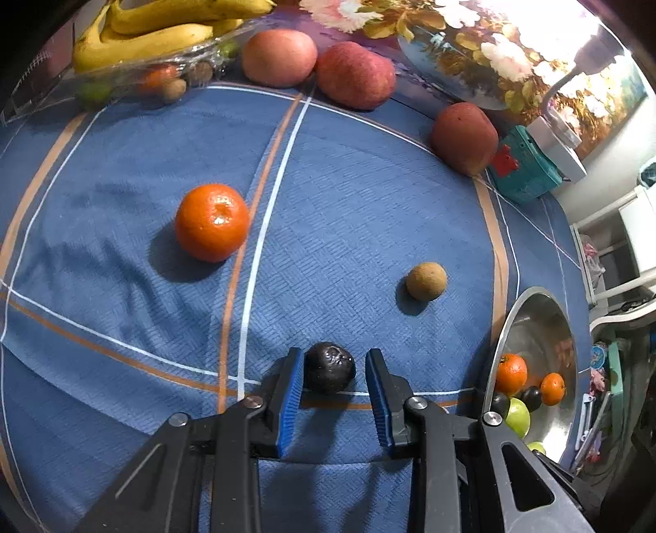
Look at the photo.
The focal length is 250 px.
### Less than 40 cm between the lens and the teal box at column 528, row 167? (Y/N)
Y

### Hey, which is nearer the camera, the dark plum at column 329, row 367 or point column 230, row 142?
The dark plum at column 329, row 367

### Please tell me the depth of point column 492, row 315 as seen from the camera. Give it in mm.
Approximately 181 mm

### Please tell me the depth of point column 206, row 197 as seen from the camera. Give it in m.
Approximately 0.100 m

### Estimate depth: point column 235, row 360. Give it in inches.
Approximately 4.6 in

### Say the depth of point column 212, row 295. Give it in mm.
Approximately 120 mm

